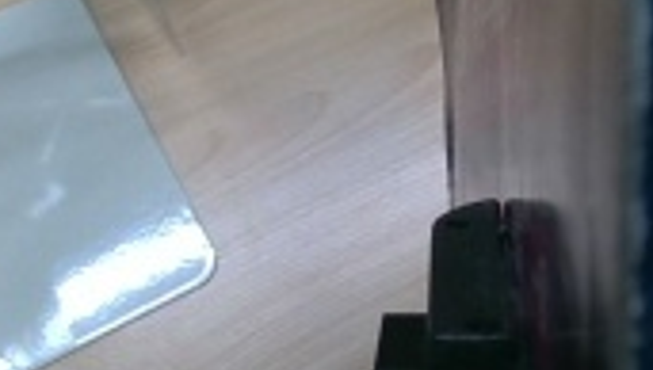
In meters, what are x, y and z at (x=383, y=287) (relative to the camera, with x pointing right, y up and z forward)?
(0.021, -0.037, 0.293)

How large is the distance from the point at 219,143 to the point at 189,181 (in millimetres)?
18

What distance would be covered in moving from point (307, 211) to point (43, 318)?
0.313 ft

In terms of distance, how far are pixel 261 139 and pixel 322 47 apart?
45 millimetres

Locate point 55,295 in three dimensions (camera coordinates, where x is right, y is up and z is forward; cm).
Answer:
(-9.1, -3.8, 29.8)

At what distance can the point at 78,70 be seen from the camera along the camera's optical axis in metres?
0.33

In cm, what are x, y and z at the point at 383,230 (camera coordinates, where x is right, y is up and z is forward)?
(2.2, -1.7, 30.1)

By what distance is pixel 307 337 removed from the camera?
11.34 inches

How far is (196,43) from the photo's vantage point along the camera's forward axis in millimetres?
335

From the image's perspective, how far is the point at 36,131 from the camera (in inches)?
12.70

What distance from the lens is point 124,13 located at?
1.120 ft

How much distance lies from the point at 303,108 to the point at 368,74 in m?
0.03

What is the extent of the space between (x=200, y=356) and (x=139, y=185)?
68 millimetres

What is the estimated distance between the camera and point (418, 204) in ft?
1.00

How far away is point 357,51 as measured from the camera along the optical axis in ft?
1.08

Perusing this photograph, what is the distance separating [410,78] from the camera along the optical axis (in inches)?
12.80

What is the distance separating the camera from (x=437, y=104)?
32.0 cm

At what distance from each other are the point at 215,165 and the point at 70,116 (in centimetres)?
5.7
